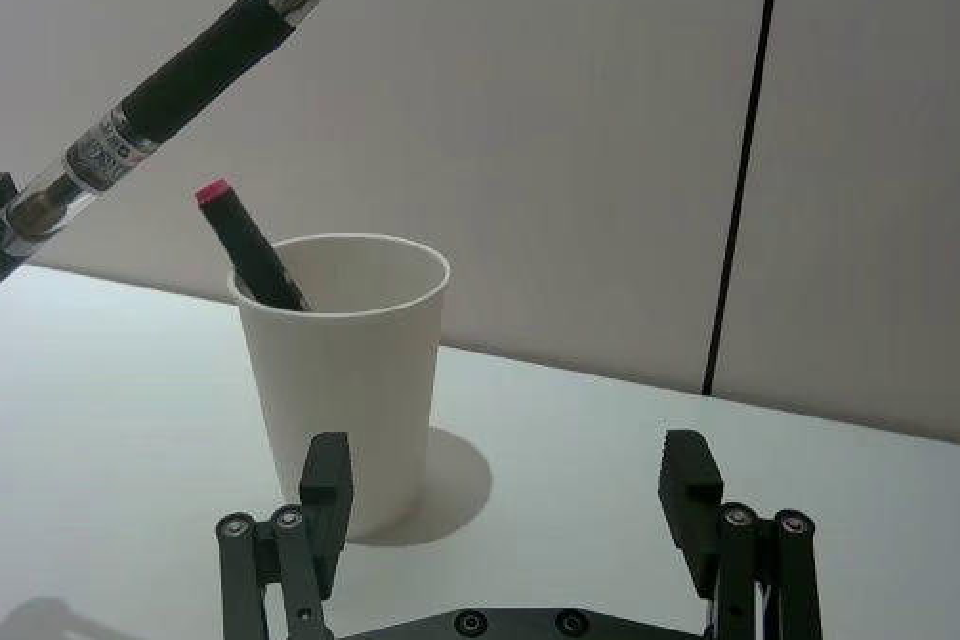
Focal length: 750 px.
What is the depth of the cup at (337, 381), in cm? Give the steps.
Real size ≈ 7.2 cm
Opposite edges: (252, 370), (430, 393)
Apparent size = √((430 − 252)² + (393 − 370)²) = 179 px
Distance = focal length × real size / apparent size = 750 × 7.2 / 179 = 30.2 cm
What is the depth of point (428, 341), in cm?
29.6
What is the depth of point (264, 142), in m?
0.490
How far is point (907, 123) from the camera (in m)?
0.351
